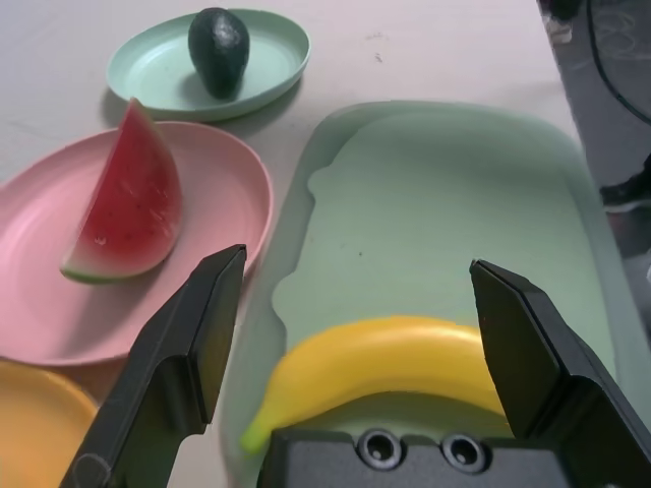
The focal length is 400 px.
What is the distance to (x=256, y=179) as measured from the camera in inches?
10.19

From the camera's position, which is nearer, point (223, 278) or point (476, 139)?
point (223, 278)

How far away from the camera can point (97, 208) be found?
7.44 inches

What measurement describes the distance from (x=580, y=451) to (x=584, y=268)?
6.78 inches

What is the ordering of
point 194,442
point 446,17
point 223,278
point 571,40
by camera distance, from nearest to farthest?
1. point 223,278
2. point 194,442
3. point 446,17
4. point 571,40

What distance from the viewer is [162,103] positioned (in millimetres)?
347

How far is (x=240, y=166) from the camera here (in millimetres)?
273

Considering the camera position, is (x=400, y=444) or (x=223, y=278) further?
(x=223, y=278)

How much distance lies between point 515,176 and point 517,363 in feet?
0.67

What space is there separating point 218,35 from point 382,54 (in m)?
0.15

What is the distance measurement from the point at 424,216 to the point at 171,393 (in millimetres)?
200

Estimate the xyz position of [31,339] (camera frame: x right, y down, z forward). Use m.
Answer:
(-0.157, 0.050, 0.212)

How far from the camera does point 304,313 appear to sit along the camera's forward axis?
0.21 m

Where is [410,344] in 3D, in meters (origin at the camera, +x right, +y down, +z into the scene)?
(0.035, 0.040, 0.165)

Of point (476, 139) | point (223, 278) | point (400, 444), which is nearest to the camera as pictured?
point (400, 444)

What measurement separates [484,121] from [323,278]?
18.2cm

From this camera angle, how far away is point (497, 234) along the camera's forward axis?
239mm

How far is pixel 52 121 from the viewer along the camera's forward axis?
0.36 meters

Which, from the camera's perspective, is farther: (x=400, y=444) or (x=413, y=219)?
(x=413, y=219)

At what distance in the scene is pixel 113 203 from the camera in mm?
199

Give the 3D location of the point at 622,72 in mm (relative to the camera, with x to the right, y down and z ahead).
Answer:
(1182, -692, 1584)

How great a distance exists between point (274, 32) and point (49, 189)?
24.8 cm

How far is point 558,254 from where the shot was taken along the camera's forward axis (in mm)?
228
